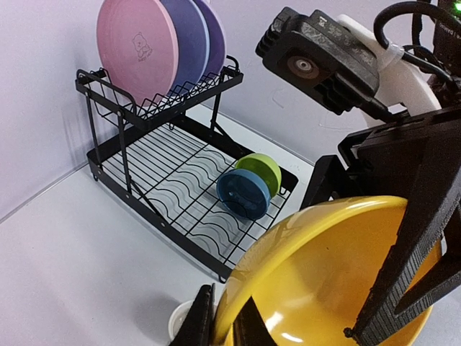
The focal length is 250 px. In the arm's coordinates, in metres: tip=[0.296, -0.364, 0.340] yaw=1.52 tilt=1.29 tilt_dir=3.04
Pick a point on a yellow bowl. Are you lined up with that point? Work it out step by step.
Yellow bowl: pixel (307, 274)
Where the gripper would land if lowered straight down: (223, 295)
Offset right in the picture ≈ 0.046 m
Offset up in the picture ≈ 0.016 m
Picture right, in the arm's axes = (cos(yaw), sin(yaw)) = (cos(1.52), sin(1.52)) = (0.051, 0.999)
Picture up, in the arm's axes = (-sin(yaw), cos(yaw)) = (-0.999, 0.051)
Move = offset right * picture right + offset up * picture up = 0.046 * (0.051, 0.999) + 0.016 * (-0.999, 0.051) = (-0.014, 0.047) m
Goal = tip + move = (0.296, -0.364) + (-0.014, 0.047) = (0.282, -0.317) m
Length of the move = sqrt((-0.014)^2 + 0.047^2) = 0.049 m
Lined up (within 0.02 m)? 0.049 >= 0.02, so no
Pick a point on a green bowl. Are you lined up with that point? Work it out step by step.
Green bowl: pixel (258, 163)
Where the gripper would land if lowered straight down: (223, 295)
Offset right in the picture ≈ 0.111 m
Offset up in the picture ≈ 0.352 m
Picture right, in the arm's axes = (cos(yaw), sin(yaw)) = (cos(1.52), sin(1.52)) = (0.051, 0.999)
Picture up, in the arm's axes = (-sin(yaw), cos(yaw)) = (-0.999, 0.051)
Move = offset right * picture right + offset up * picture up = 0.111 * (0.051, 0.999) + 0.352 * (-0.999, 0.051) = (-0.346, 0.129) m
Goal = tip + move = (0.296, -0.364) + (-0.346, 0.129) = (-0.050, -0.235) m
Length of the move = sqrt((-0.346)^2 + 0.129^2) = 0.369 m
Lined up (within 0.02 m)? 0.369 >= 0.02, so no
